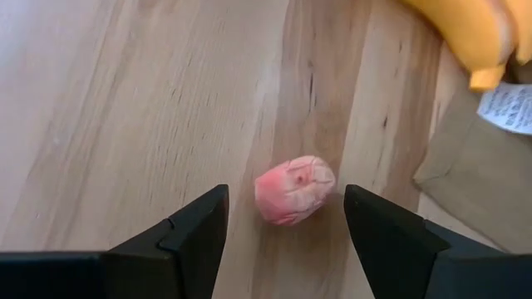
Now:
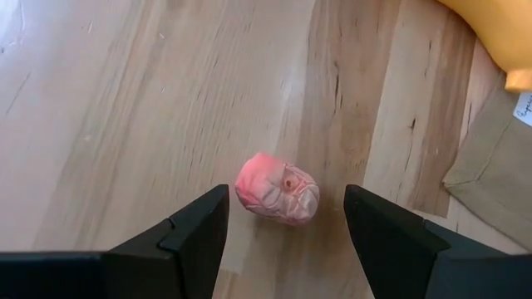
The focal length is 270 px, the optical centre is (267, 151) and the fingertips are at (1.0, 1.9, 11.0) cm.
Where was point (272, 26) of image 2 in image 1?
[246, 25]
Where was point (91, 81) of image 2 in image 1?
[60, 81]
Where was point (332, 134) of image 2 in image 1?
[307, 133]
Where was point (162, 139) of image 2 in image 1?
[136, 138]
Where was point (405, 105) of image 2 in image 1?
[377, 104]
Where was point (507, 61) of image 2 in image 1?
[472, 61]
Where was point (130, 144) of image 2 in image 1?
[102, 144]
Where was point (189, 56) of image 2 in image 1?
[162, 55]
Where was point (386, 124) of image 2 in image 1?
[360, 123]
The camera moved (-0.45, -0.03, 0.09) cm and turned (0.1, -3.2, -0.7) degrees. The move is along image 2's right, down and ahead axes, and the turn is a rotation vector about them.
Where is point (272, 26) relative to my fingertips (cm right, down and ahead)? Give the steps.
In image 1: (246, 25)
Lens distortion: small
Without the rotation = (246, 25) rotated by (-0.1, 3.2, 0.7) degrees = (263, 26)
Disparity in x = 263 − 272 = -9 px, too small to triangulate
Estimated depth ≈ 13.2 cm
Right of the camera = (x − centre x) × depth / focal length = (272 − 267) × 13.2 / 270 = 0.2 cm
Down from the camera = (y − centre y) × depth / focal length = (26 − 151) × 13.2 / 270 = -6.1 cm
From the fingertips = (right, down, depth) − fingertips = (0.2, -6.1, 13.2) − (1.0, 1.9, 11.0) = (-0.8, -8.0, 2.2) cm
Between the fingers? no
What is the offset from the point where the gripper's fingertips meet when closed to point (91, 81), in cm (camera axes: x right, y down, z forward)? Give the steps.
In image 1: (60, 81)
Lens distortion: small
Without the rotation = (60, 81) rotated by (-0.1, 3.2, 0.7) degrees = (84, 82)
Disparity in x = 84 − 91 = -7 px, too small to triangulate
Estimated depth ≈ 12.2 cm
Right of the camera = (x − centre x) × depth / focal length = (91 − 267) × 12.2 / 270 = -8.0 cm
Down from the camera = (y − centre y) × depth / focal length = (81 − 151) × 12.2 / 270 = -3.2 cm
From the fingertips = (right, down, depth) − fingertips = (-8.0, -3.2, 12.2) − (1.0, 1.9, 11.0) = (-9.0, -5.1, 1.2) cm
Between the fingers? no
